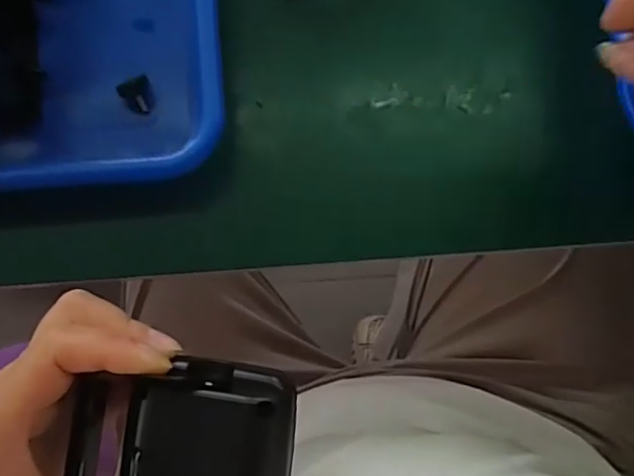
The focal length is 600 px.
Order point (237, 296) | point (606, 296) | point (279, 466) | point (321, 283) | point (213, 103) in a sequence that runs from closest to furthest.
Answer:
point (279, 466)
point (213, 103)
point (606, 296)
point (237, 296)
point (321, 283)

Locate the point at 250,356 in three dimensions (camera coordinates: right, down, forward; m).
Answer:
(-0.059, 0.104, 0.513)

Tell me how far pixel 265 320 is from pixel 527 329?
219mm

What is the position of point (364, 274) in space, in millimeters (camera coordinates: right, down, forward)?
(71, 57, 914)

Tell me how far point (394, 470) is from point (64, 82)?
26.0 centimetres

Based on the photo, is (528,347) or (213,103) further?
(528,347)

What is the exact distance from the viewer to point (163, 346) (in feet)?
0.742

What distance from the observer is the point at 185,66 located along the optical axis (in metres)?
0.297

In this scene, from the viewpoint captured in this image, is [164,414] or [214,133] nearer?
[164,414]

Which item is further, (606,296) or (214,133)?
(606,296)

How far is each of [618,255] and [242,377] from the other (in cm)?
36.0

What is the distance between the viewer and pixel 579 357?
483mm

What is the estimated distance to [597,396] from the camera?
455mm

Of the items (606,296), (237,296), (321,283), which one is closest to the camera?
(606,296)

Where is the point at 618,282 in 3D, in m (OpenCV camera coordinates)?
(0.229, 0.035, 0.476)

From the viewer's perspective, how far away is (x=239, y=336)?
1.680 ft

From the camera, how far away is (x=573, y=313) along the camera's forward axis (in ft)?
1.588

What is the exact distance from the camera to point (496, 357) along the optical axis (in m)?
0.498

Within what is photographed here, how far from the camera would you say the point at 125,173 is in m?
0.281

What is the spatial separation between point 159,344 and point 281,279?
67.6 centimetres

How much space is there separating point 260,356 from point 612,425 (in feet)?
0.901

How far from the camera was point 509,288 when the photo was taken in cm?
50.1

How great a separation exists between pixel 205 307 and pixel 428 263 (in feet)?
0.716
